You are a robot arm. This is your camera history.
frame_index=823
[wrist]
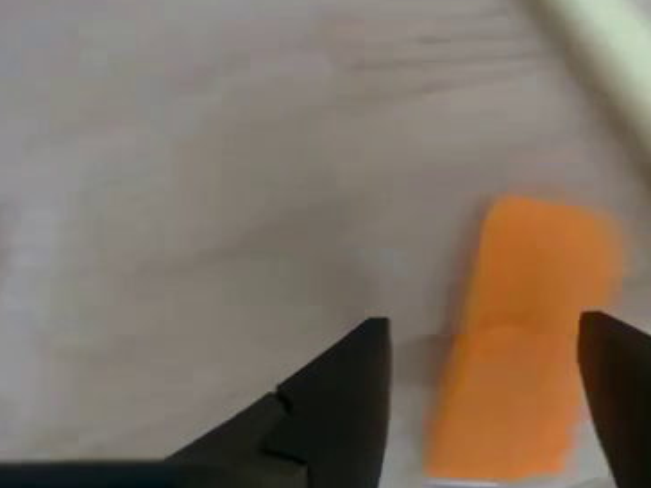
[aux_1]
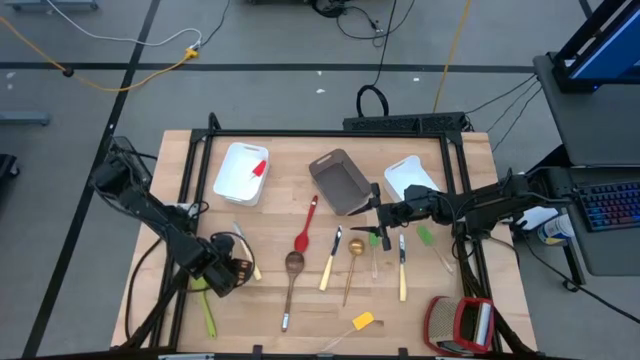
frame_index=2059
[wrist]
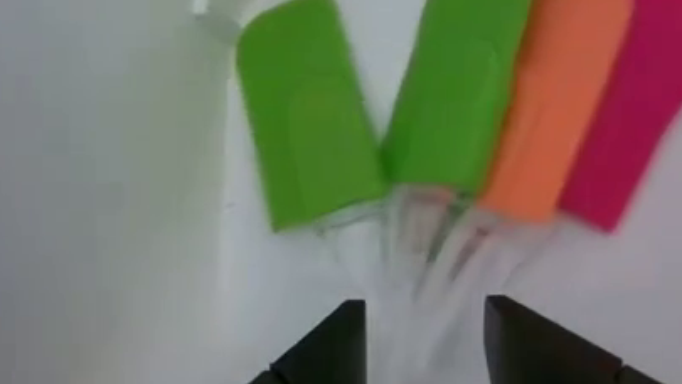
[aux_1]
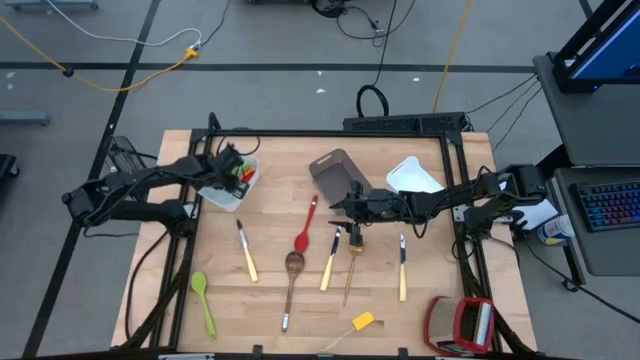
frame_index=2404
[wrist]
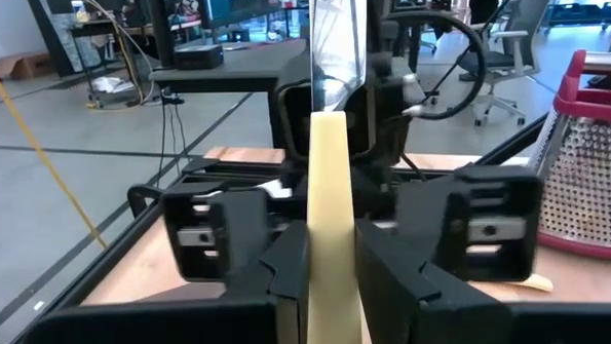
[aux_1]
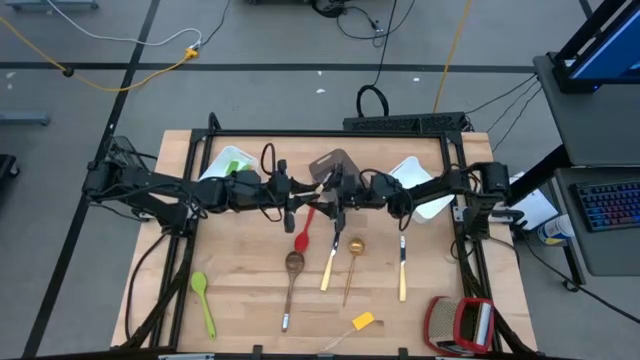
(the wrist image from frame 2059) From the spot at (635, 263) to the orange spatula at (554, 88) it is 5 cm.
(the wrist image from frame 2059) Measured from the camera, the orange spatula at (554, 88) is 12 cm away.
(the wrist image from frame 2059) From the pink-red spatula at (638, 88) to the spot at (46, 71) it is 12 cm.
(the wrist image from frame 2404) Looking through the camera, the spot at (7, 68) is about 485 cm away.
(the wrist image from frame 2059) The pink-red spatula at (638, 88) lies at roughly 12 cm from the camera.
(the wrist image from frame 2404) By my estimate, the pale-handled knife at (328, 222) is 10 cm from the camera.
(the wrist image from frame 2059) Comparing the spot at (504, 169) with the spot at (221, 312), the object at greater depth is the spot at (221, 312).
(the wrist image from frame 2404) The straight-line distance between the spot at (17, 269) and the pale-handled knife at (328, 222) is 221 cm.
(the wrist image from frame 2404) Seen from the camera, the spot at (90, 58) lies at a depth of 422 cm.
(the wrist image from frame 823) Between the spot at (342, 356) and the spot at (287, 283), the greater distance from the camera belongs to the spot at (287, 283).
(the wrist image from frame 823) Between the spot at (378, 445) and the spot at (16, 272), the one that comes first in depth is the spot at (378, 445).
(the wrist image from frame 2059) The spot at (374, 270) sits 14 cm from the camera.
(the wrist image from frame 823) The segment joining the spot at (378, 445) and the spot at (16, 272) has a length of 7 cm.
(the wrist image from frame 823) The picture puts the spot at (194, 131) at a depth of 11 cm.
